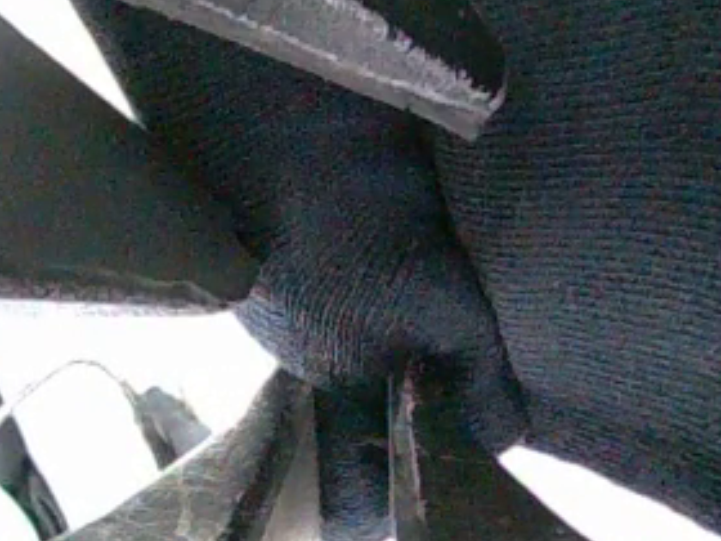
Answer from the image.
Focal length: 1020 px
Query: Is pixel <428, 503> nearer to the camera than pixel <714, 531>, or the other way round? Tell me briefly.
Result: Pixel <428, 503> is nearer the lens.
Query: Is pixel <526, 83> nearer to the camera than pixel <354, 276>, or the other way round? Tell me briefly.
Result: Pixel <526, 83> is nearer the lens.
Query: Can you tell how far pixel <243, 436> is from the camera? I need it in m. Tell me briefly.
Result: It's roughly 0.107 metres from the lens.
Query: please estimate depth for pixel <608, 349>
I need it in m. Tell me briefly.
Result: Looks like 0.113 metres.
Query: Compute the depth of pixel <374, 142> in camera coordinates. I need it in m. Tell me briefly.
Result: Pixel <374, 142> sits about 0.121 metres away.
